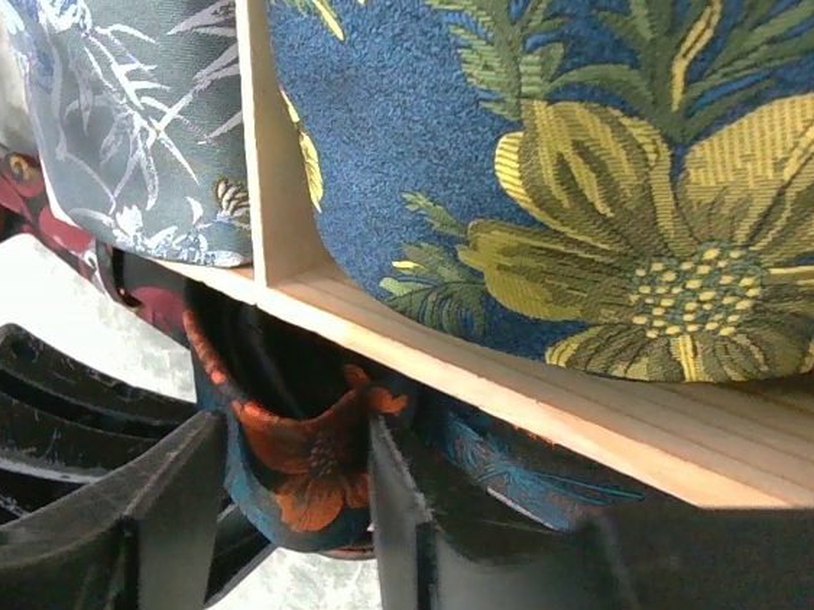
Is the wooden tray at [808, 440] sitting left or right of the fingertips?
Right.
